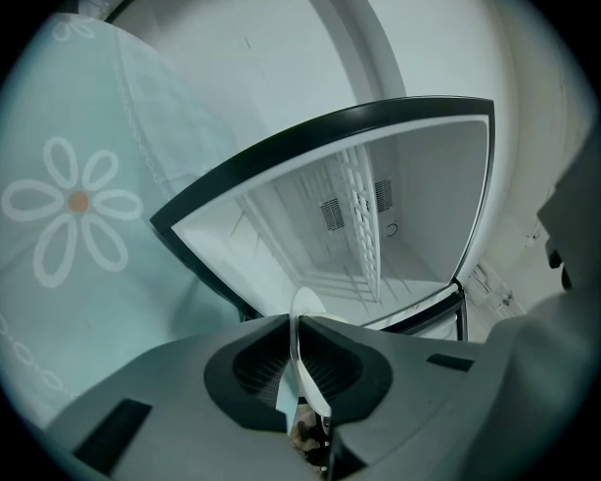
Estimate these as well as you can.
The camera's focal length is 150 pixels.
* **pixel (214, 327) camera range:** 17 cm
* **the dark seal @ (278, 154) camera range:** 10 cm
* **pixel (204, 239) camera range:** 16 cm
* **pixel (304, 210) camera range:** 35 cm
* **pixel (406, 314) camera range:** 28 cm
